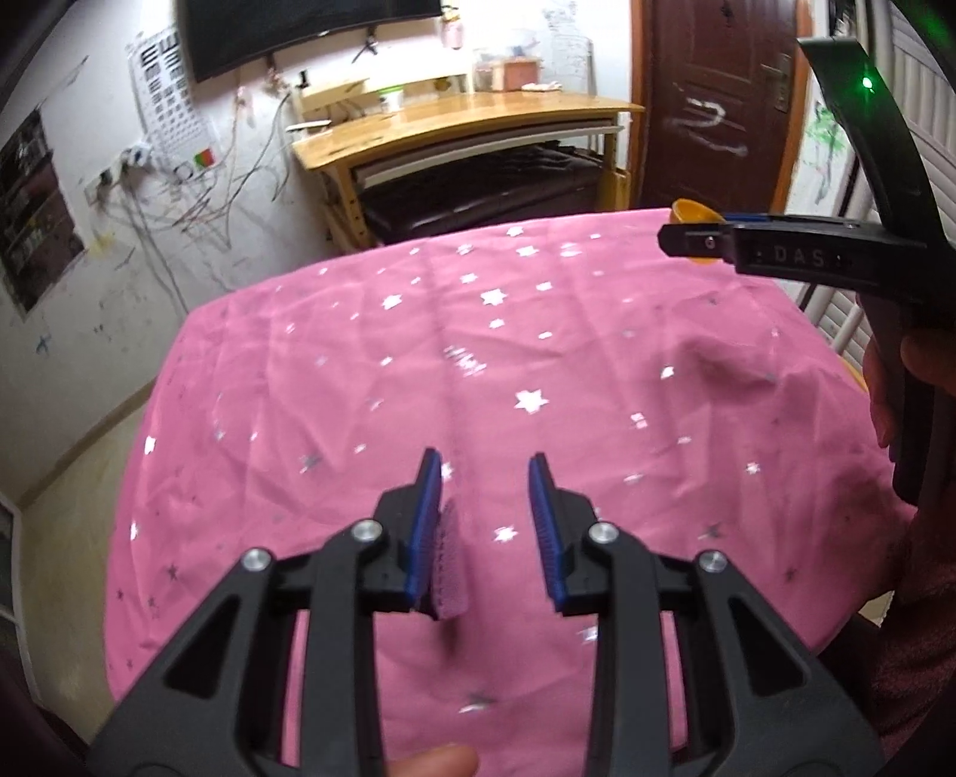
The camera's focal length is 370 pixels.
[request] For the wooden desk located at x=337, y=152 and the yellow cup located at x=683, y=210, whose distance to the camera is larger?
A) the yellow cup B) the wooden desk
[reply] B
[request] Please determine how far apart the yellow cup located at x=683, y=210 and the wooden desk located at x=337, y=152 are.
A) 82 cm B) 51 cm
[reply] A
